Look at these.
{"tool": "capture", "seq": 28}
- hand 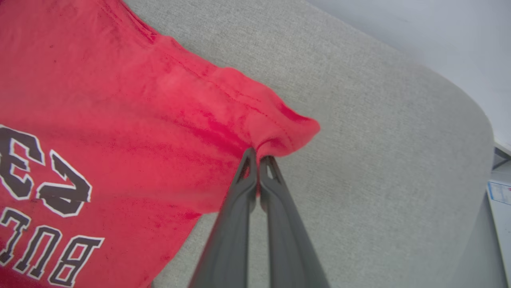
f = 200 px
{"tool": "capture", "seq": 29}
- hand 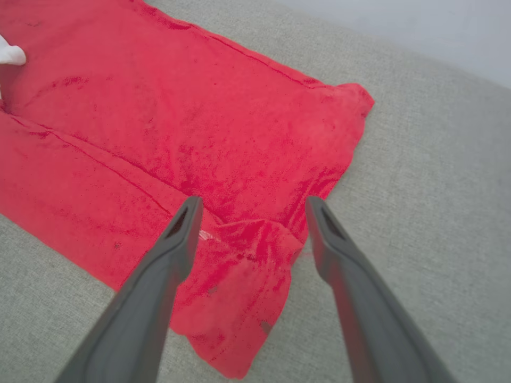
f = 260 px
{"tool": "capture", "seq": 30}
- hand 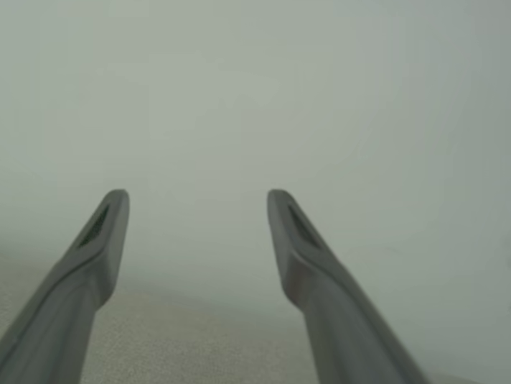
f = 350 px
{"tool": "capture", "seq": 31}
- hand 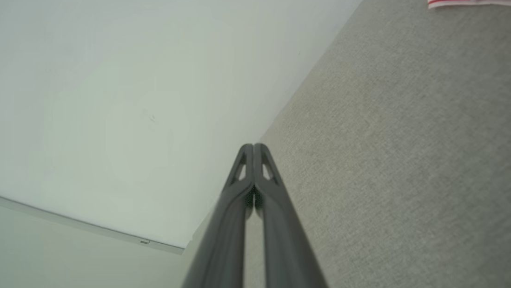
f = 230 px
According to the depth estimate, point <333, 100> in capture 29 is 23 centimetres from the camera.
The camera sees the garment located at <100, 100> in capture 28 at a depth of 18 centimetres.
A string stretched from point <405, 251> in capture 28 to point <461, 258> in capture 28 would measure 9 centimetres.
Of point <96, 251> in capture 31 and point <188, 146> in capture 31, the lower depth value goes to point <188, 146> in capture 31.
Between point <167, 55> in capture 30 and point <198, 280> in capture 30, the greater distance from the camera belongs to point <198, 280> in capture 30.
